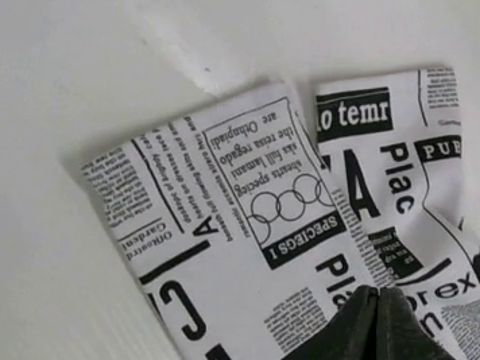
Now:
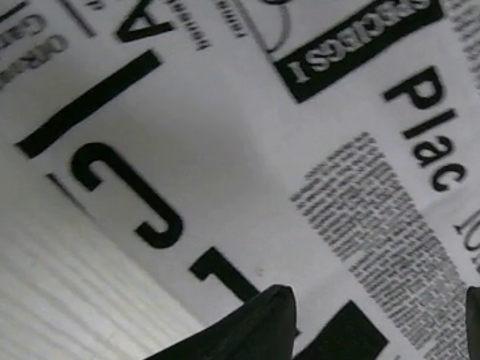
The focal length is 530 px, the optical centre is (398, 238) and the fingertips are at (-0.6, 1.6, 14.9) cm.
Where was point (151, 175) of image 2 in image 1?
[194, 300]
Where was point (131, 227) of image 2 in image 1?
[180, 326]
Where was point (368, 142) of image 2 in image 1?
[308, 293]
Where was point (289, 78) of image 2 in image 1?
[268, 257]
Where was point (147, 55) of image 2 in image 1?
[204, 242]
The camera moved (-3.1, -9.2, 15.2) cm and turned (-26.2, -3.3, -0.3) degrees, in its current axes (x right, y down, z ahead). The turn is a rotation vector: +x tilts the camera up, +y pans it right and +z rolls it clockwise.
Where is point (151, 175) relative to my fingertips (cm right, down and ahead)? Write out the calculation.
Match in image 1: (194, 300)
Lens distortion: small
With the camera's turn undone = (194, 300) rotated by (26.2, 3.3, 0.3) degrees = (219, 50)
Parallax in y = 50 - 175 = -125 px
Pixels from centre = 50 - 238 = -188 px
Depth = (focal length * move down - pixels from centre * move ahead) / parallax = (530 * (-9.2) - (-188) * 15.2) / (-125) = (-4876 - (-2857.6)) / (-125) = -2018.4 / (-125) = 16.1 cm
Right of the camera = (x - centre x) * depth / focal length = (151 - 398) * 16.1 / 530 = -7.5 cm
Down from the camera = (y - centre y) * depth / focal length = (175 - 238) * 16.1 / 530 = -1.9 cm
Offset = (right, down, depth) - fingertips = (-7.5, -1.9, 16.1) - (-0.6, 1.6, 14.9) = (-6.9, -3.5, 1.2) cm
Between the fingers? no
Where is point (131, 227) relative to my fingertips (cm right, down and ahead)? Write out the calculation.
Match in image 1: (180, 326)
Lens distortion: small
With the camera's turn undone = (180, 326) rotated by (26.2, 3.3, 0.3) degrees = (209, 78)
Parallax in y = 78 - 227 = -149 px
Pixels from centre = 78 - 238 = -160 px
Depth = (focal length * move down - pixels from centre * move ahead) / parallax = (530 * (-9.2) - (-160) * 15.2) / (-149) = (-4876 - (-2432)) / (-149) = -2444 / (-149) = 16.4 cm
Right of the camera = (x - centre x) * depth / focal length = (131 - 398) * 16.4 / 530 = -8.3 cm
Down from the camera = (y - centre y) * depth / focal length = (227 - 238) * 16.4 / 530 = -0.3 cm
Offset = (right, down, depth) - fingertips = (-8.3, -0.3, 16.4) - (-0.6, 1.6, 14.9) = (-7.7, -1.9, 1.5) cm
Between the fingers? no
